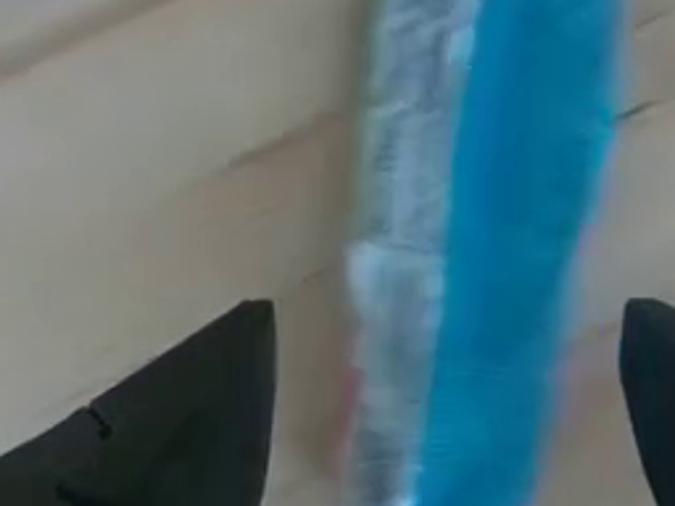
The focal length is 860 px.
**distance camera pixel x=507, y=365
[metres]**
0.126

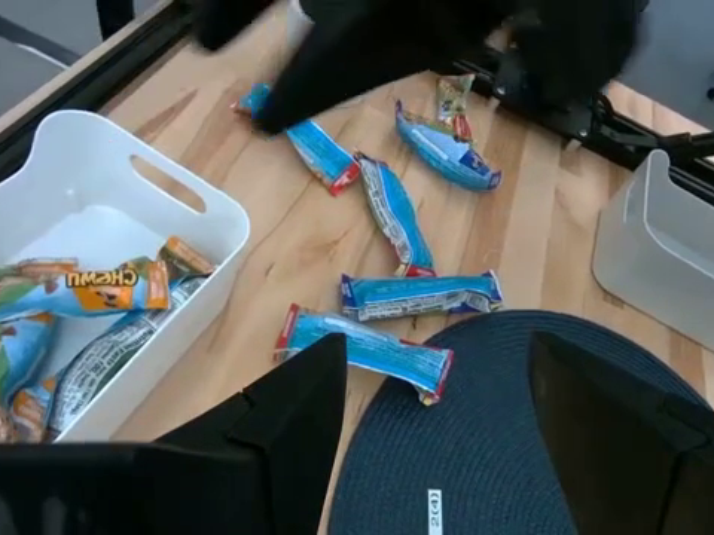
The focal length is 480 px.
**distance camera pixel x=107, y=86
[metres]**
0.411

